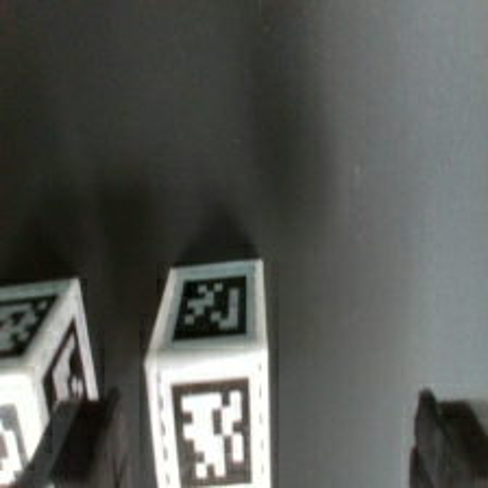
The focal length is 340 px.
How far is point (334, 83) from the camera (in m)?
0.10
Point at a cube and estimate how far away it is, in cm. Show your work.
Position in the image: (205, 364)
Endpoints: (147, 378), (267, 373)
Apparent span = √((267 − 147)² + (378 − 373)²) = 120 px
True span ≈ 3.0 cm
Distance = focal length × true span / apparent span = 340 × 3.0 / 120 = 8.5 cm
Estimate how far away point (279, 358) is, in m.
0.12
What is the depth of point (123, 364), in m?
0.12
